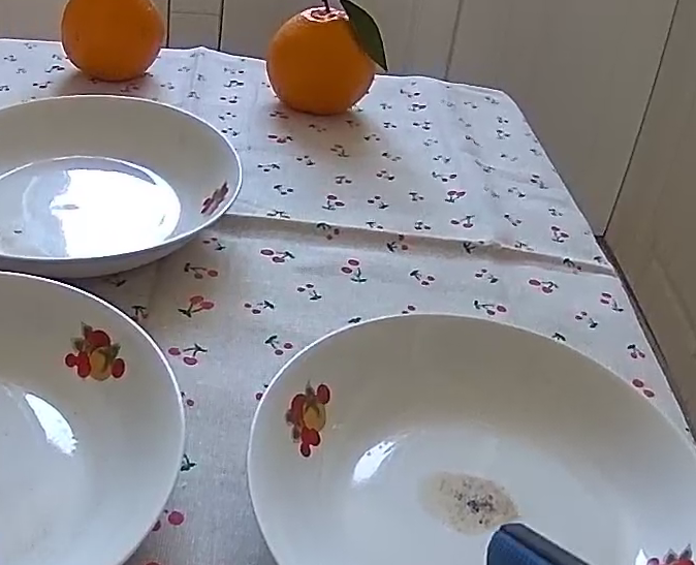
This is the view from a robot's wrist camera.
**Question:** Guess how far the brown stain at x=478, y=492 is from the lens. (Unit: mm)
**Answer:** around 292 mm

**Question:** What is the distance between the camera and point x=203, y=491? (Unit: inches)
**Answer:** around 11 in

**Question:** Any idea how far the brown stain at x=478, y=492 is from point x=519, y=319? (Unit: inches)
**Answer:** around 5 in

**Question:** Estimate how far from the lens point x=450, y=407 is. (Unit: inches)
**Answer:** around 13 in

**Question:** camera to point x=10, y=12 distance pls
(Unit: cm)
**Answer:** around 117 cm

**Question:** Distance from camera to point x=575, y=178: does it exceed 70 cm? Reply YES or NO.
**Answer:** YES

